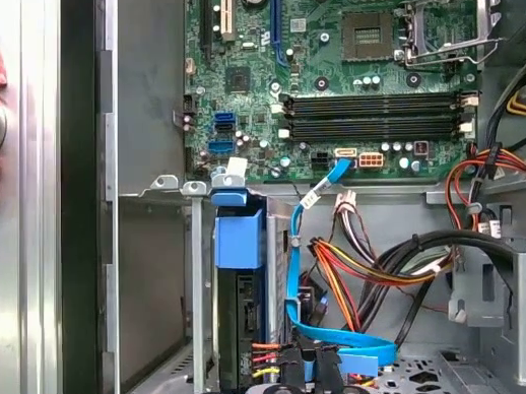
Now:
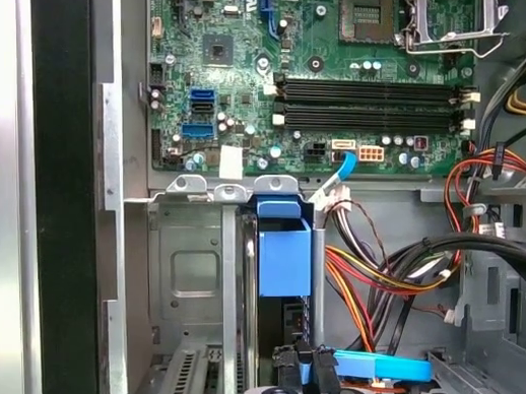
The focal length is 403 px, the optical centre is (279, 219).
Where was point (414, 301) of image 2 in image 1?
[424, 300]
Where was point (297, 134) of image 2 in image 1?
[302, 145]
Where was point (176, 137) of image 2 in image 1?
[202, 153]
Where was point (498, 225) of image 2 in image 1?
[492, 223]
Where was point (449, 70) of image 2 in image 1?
[450, 78]
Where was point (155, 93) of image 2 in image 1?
[187, 118]
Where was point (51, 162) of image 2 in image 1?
[70, 168]
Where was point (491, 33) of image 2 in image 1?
[486, 39]
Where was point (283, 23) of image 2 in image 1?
[290, 52]
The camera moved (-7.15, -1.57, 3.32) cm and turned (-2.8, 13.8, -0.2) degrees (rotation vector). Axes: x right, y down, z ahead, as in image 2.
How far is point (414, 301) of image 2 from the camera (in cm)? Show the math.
Same point in image 1: (424, 300)
Lens distortion: small
Corrected for the turn = (424, 300) rotated by (2.8, -13.8, 0.2) degrees = (320, 276)
Shift in x = 320 - 414 = -94 px
Pixels from centre = 320 - 279 = 41 px
Depth = (focal length × move right - pixels from centre × move ahead) / shift = (403 × (-7.15) - 41 × 3.32) / (-94) = (-2881.45 - 136.12) / (-94) = -3017.57 / (-94) = 32.1 cm
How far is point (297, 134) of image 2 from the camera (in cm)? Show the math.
Same point in image 1: (302, 145)
Lens distortion: small
Corrected for the turn = (302, 145) rotated by (2.8, -13.8, 0.2) degrees = (204, 123)
Shift in x = 204 - 297 = -93 px
Pixels from centre = 204 - 279 = -75 px
Depth = (focal length × move right - pixels from centre × move ahead) / shift = (403 × (-7.15) - (-75) × 3.32) / (-93) = (-2881.45 - (-249)) / (-93) = -2632.45 / (-93) = 28.3 cm
